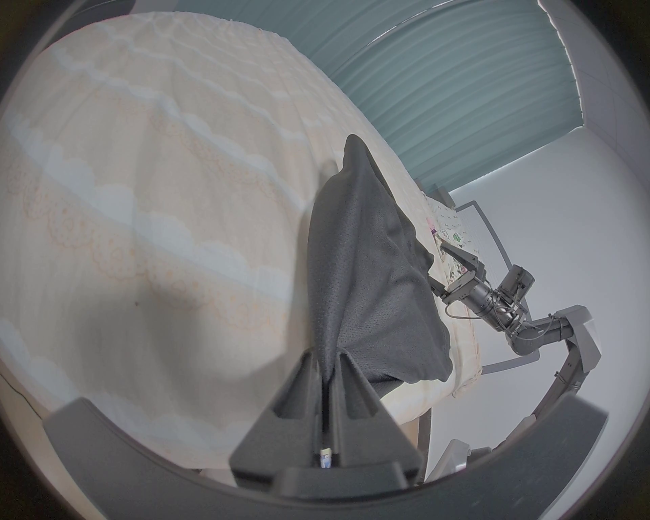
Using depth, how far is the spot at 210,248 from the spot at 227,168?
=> 0.052 meters.
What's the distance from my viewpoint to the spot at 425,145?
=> 1.303 meters.
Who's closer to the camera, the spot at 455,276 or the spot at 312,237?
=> The spot at 312,237.
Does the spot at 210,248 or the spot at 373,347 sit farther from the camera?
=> The spot at 373,347.
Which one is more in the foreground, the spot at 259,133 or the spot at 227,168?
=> The spot at 227,168.
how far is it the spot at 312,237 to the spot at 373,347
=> 0.090 meters.
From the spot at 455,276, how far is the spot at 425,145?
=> 1.369 meters.
